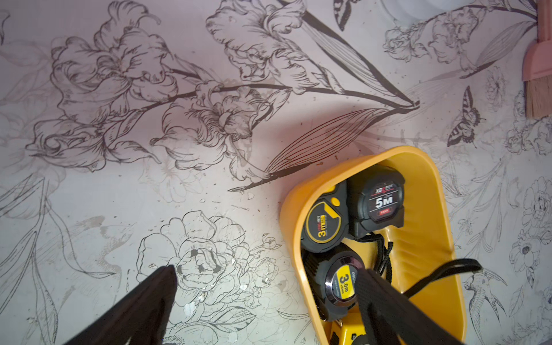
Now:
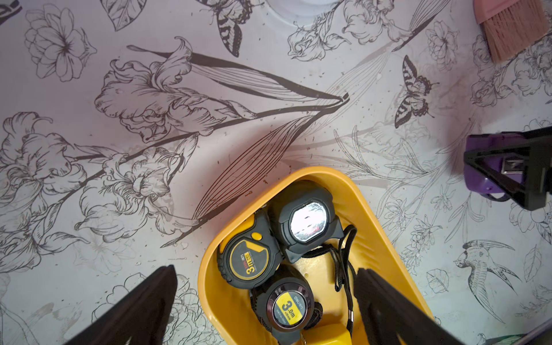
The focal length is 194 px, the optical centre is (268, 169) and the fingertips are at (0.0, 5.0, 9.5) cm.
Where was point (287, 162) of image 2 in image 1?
[358, 145]
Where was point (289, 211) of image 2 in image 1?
[372, 186]
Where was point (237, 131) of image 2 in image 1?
[324, 100]
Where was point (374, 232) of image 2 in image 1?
[439, 229]
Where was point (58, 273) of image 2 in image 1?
[119, 186]
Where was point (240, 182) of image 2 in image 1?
[315, 150]
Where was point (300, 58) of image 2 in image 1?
[390, 54]
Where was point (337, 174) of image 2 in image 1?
[427, 158]
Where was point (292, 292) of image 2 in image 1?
[352, 266]
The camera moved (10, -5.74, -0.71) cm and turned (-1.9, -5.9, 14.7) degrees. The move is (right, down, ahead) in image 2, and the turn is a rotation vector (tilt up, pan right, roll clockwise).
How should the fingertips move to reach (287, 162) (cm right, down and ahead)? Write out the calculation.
Match in image 1: (358, 145)
Lens distortion: small
Corrected for the turn = (358, 145) rotated by (1.9, 5.9, -14.7) degrees = (373, 111)
Shift in x = 373 - 287 = 86 px
Pixels from centre = 373 - 268 = 105 px
Depth = (focal length * move right - pixels from centre * move ahead) / shift = (194 * 10 - 105 * (-0.71)) / 86 = (1940 - (-74.55)) / 86 = 2014.55 / 86 = 23.4 cm
Right of the camera = (x - centre x) * depth / focal length = (287 - 268) * 23.4 / 194 = 2.3 cm
Down from the camera = (y - centre y) * depth / focal length = (162 - 169) * 23.4 / 194 = -0.8 cm
Offset = (right, down, depth) - fingertips = (2.3, -0.8, 23.4) - (0.0, 5.0, 9.5) = (2.3, -5.8, 13.9) cm
Between the fingers? no
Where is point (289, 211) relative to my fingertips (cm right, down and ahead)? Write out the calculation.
Match in image 1: (372, 186)
Lens distortion: small
Corrected for the turn = (372, 186) rotated by (1.9, 5.9, -14.7) degrees = (399, 149)
Shift in x = 399 - 289 = 110 px
Pixels from centre = 399 - 268 = 131 px
Depth = (focal length * move right - pixels from centre * move ahead) / shift = (194 * 10 - 131 * (-0.71)) / 110 = (1940 - (-93.01)) / 110 = 2033.01 / 110 = 18.5 cm
Right of the camera: about 2.0 cm
Down from the camera: about 3.8 cm
Offset = (right, down, depth) - fingertips = (2.0, 3.8, 18.5) - (0.0, 5.0, 9.5) = (2.0, -1.2, 9.0) cm
Between the fingers? no
